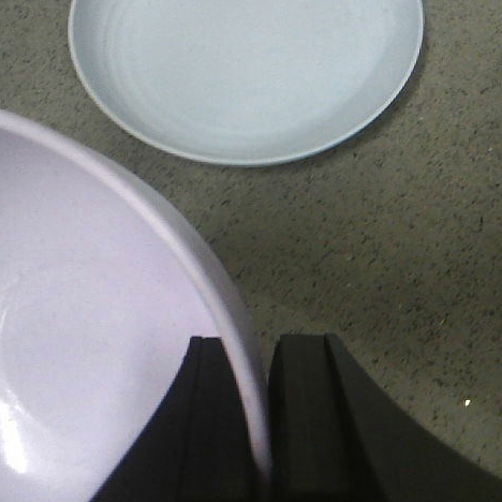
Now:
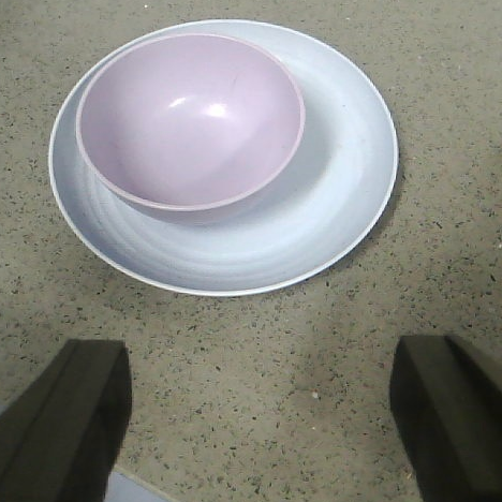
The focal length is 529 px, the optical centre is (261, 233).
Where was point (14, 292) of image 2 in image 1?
hidden
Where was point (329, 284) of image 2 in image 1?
[357, 155]
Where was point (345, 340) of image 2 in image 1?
[375, 206]
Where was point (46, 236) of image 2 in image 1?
[73, 123]
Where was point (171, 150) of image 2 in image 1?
[189, 32]
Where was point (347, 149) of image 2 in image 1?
[368, 21]
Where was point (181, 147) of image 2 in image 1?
[199, 28]
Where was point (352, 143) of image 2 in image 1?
[373, 14]
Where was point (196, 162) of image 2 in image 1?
[216, 42]
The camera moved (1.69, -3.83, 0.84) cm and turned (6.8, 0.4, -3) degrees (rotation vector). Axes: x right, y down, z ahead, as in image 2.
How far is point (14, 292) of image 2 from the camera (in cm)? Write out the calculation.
Same point in image 1: hidden, so can't triangulate
Estimated depth ≈ 32.5 cm
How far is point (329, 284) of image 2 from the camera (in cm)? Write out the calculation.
Same point in image 1: (357, 155)
Lens distortion: small
Without the rotation = (357, 155) rotated by (-6.8, -0.4, 3) degrees = (355, 223)
Disparity in y = 223 - 284 = -61 px
Pixels from centre = 223 - 233 = -10 px
Depth = (focal length * move down - pixels from centre * move ahead) / disparity = (529 * (-3.83) - (-10) * 0.84) / (-61) = (-2026.07 - (-8.4)) / (-61) = -2017.67 / (-61) = 33.1 cm
